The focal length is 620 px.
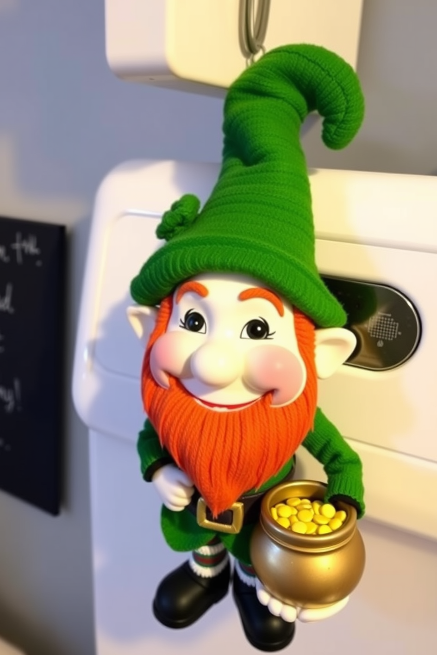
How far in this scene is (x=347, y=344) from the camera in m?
0.37

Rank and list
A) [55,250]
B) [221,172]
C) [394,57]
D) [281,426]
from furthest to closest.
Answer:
[55,250], [394,57], [221,172], [281,426]

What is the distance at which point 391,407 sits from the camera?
410mm

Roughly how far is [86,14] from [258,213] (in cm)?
43

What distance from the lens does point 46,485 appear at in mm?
857

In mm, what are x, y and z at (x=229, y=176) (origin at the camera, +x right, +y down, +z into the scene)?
(7, -93, 387)

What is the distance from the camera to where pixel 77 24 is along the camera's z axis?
2.18 ft

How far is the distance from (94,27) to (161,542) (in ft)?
1.71

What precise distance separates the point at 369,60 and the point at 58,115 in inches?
14.0

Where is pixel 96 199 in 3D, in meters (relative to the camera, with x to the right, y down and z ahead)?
(-0.10, -0.11, 0.53)

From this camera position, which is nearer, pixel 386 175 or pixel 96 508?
pixel 386 175

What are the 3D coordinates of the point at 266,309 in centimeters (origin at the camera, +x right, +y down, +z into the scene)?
(3, -1, 34)

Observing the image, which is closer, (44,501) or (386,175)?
(386,175)

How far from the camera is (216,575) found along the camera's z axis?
1.59ft

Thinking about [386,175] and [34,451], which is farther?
[34,451]

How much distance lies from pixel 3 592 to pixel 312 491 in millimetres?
802

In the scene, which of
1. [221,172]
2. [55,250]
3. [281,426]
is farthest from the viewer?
[55,250]

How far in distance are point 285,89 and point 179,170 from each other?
12 centimetres

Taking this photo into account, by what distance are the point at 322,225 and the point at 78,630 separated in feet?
2.59

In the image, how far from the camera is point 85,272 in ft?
1.79

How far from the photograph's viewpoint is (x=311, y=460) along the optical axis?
0.44 meters

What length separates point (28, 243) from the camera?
759mm

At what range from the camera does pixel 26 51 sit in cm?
71
